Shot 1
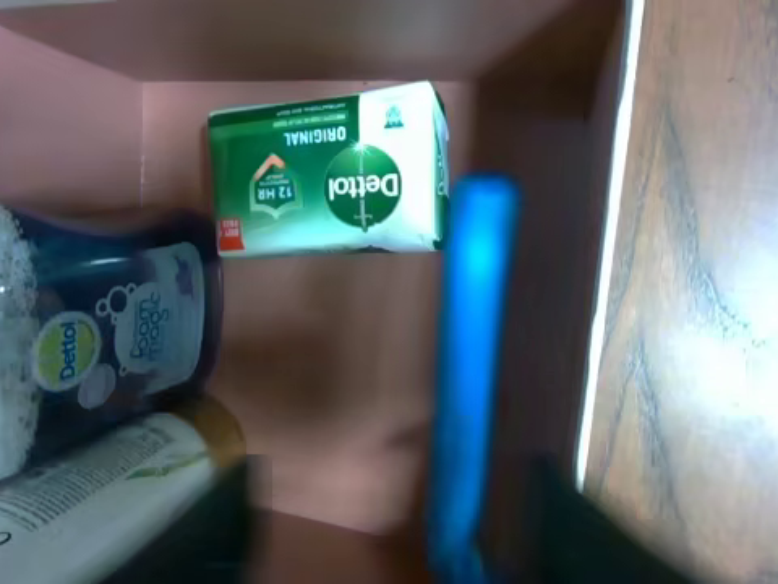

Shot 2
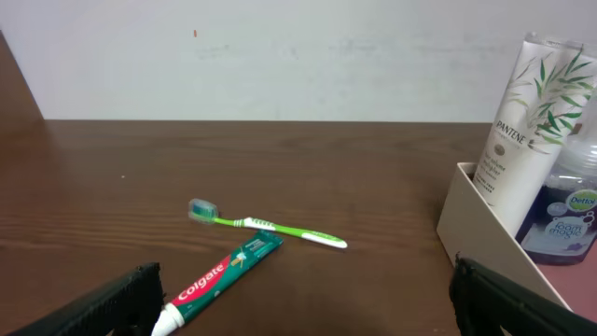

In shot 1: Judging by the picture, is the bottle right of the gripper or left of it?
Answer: left
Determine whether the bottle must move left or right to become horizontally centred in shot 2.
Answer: left
